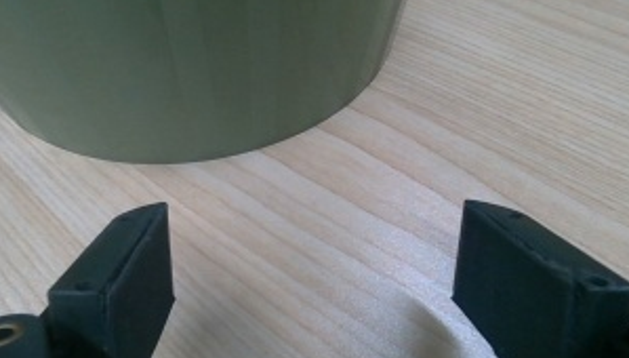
the spot at pixel <308, 230> camera depth: 0.127 meters.
the bucket wall at <175, 38> compared to the spot at pixel <158, 297>, nearer: The spot at pixel <158, 297>.
camera-to-spot at pixel <531, 72> distance: 0.172 meters.
estimated depth of the spot at pixel <152, 295>: 0.077 meters.
